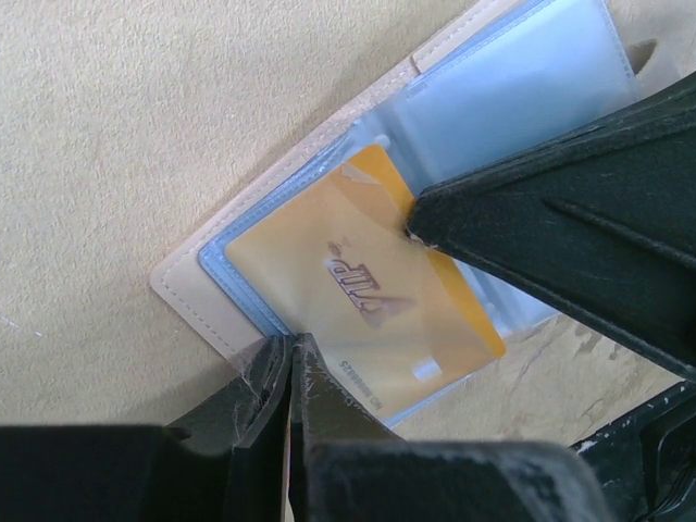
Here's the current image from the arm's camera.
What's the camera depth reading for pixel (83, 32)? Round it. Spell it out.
eleven centimetres

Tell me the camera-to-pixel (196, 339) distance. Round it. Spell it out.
fourteen centimetres

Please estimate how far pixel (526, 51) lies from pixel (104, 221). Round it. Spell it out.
fourteen centimetres

